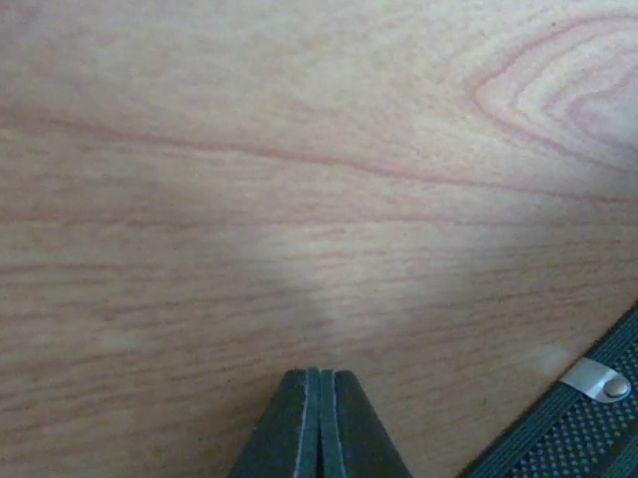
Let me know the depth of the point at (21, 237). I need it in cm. Approx. 6.8 centimetres
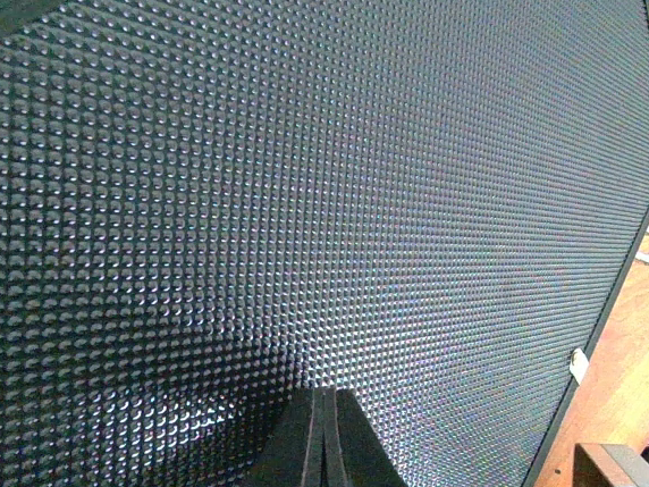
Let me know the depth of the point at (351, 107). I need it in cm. Approx. 11.9 centimetres
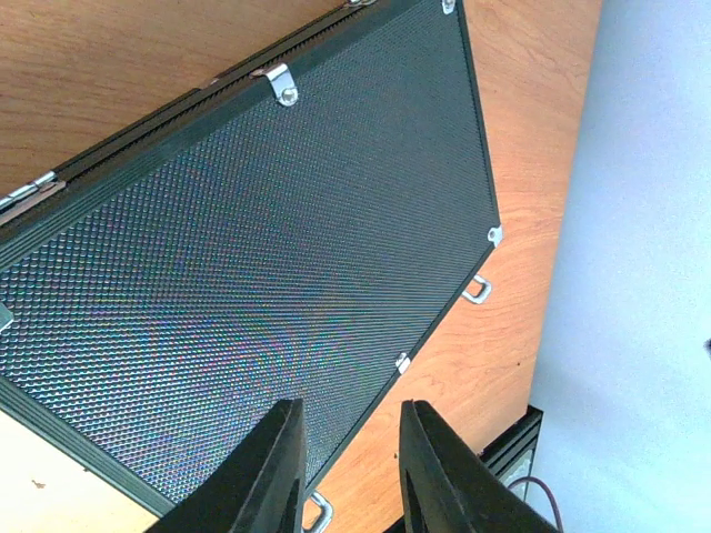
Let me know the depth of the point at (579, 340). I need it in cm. Approx. 70.8 centimetres
